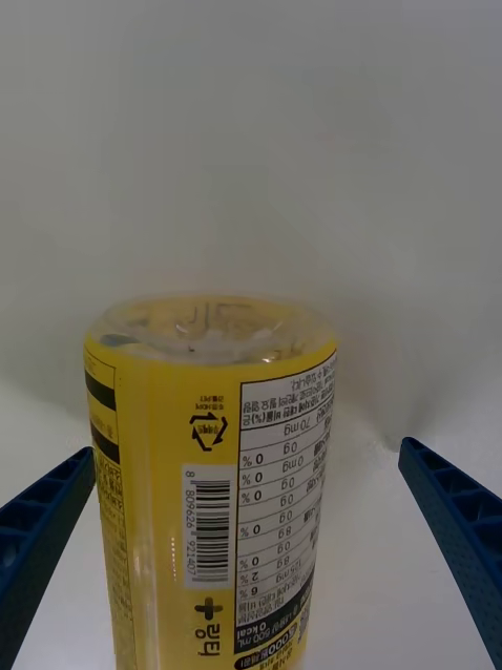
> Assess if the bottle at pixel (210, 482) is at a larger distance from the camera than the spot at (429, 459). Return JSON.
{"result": false}
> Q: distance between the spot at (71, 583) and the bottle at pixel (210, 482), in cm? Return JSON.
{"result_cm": 15.3}
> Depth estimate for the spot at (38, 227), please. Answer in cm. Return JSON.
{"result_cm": 13.9}
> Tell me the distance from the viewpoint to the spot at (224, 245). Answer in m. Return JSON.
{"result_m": 0.133}
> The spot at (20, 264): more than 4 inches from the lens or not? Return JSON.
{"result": true}
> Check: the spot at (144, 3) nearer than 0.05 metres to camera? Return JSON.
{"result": false}
